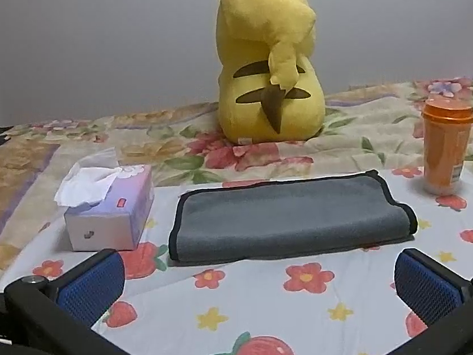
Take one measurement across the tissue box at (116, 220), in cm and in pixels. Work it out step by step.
Actual span ~ 7.2 cm
Edge pixels: (106, 196), (129, 249)
Span in the image = sqrt((129 - 106)**2 + (249 - 196)**2) = 58 px
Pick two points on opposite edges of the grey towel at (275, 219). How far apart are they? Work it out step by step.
Actual span ~ 29.9 cm
Edge pixels: (172, 230), (408, 206)
Span in the image = sqrt((408 - 172)**2 + (230 - 206)**2) = 237 px
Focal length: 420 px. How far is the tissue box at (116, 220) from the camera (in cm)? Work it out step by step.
Distance = focal length * actual span / span in the image = 420 * 7.2 / 58 = 52.1 cm
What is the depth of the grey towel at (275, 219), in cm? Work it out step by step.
Distance = focal length * actual span / span in the image = 420 * 29.9 / 237 = 53.0 cm
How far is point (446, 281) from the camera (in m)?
0.11
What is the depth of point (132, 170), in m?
0.60
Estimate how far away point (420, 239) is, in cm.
49.4
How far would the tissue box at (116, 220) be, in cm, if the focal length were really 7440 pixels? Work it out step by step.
Distance = focal length * actual span / span in the image = 7440 * 7.2 / 58 = 923.6 cm
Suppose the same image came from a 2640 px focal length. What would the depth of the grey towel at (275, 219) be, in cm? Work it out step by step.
Distance = focal length * actual span / span in the image = 2640 * 29.9 / 237 = 333.1 cm
